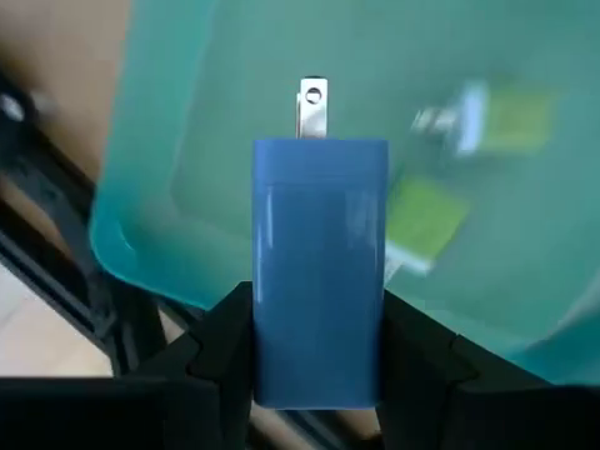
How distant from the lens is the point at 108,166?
22.2 centimetres

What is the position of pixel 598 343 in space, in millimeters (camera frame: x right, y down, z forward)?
(161, 64, 230)

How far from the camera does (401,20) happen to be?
19.2 cm

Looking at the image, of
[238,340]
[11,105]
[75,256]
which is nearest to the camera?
[238,340]

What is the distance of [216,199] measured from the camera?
22.7 centimetres

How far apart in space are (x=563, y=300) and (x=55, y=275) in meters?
0.293

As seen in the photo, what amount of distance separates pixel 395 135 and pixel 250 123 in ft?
0.246

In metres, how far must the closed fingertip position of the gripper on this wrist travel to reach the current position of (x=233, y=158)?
0.128

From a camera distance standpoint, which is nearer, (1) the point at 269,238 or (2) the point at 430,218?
(1) the point at 269,238

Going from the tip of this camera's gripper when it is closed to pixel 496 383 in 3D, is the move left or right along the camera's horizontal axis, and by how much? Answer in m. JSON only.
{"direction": "right", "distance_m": 0.027}

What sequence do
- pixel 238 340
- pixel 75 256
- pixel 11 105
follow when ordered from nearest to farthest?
1. pixel 238 340
2. pixel 11 105
3. pixel 75 256

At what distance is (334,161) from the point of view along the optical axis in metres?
0.080

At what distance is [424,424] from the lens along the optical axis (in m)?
0.068

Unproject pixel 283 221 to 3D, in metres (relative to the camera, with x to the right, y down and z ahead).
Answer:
(-0.003, -0.001, 0.080)

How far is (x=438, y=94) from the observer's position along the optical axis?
7.99 inches

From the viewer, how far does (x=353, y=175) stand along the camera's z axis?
3.16 inches

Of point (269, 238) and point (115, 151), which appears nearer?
point (269, 238)

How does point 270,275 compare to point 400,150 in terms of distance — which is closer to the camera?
point 270,275

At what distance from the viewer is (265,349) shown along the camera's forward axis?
3.18 inches

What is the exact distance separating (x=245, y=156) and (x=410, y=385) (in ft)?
0.547

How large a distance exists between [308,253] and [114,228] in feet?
0.558

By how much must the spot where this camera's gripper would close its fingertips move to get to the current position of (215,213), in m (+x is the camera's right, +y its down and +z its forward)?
(-0.050, -0.027, 0.120)

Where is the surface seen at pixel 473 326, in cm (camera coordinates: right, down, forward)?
(10.2, 6.1, 24.8)

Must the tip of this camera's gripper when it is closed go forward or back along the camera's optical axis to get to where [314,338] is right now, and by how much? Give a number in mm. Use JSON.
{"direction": "back", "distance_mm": 29}

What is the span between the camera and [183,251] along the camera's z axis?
231 mm

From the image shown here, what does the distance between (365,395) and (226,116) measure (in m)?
0.166

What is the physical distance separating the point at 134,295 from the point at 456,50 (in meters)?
0.199
